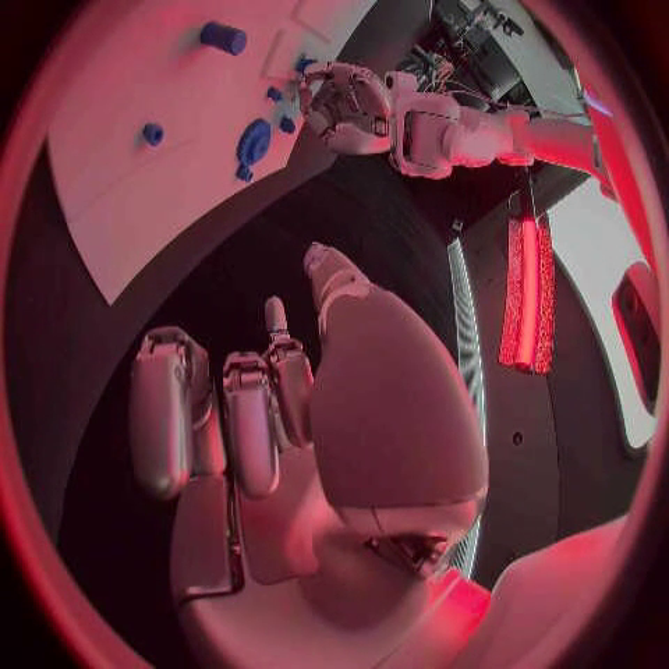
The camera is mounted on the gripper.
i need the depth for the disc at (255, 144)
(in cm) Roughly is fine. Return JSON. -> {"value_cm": 20}
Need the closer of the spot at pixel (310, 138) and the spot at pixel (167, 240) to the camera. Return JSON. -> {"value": "spot at pixel (167, 240)"}
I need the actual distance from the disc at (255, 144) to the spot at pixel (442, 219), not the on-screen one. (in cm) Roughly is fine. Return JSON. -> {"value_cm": 291}
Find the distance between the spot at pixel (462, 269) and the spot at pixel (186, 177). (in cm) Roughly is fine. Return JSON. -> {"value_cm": 264}
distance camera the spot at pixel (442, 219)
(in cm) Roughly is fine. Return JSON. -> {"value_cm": 225}
